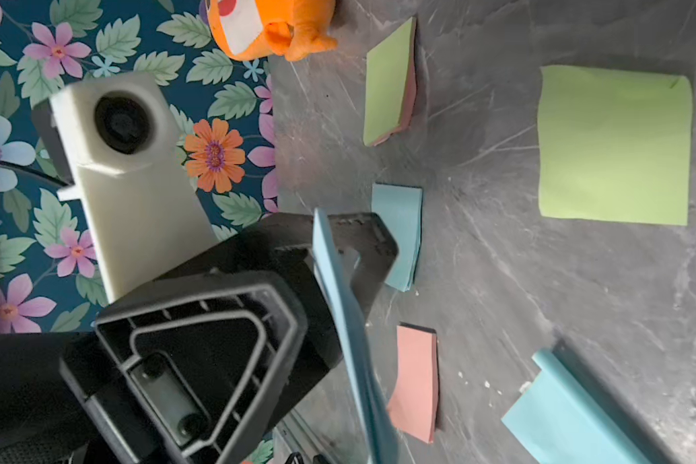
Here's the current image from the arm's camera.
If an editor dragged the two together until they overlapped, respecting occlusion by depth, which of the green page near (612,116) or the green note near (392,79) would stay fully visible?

The green page

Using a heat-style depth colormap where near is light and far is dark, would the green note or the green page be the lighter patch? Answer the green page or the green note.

The green page

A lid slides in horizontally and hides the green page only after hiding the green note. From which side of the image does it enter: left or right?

Left

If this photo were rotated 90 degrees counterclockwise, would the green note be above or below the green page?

Below

